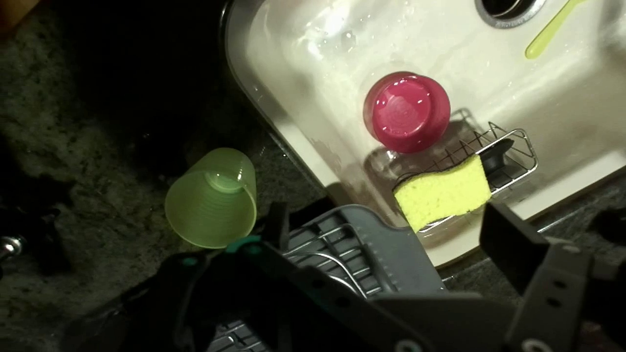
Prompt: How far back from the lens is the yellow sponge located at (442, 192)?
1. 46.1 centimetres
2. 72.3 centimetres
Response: 1

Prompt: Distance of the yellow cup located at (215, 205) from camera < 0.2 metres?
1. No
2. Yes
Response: 1

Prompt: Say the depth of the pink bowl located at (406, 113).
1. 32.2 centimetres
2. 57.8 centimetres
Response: 2

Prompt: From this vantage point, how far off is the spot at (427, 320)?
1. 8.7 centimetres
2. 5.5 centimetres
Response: 1

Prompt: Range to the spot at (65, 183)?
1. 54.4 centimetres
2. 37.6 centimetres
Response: 2

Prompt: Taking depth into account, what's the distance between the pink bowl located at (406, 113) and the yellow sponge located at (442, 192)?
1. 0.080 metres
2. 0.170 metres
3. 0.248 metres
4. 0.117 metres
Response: 2

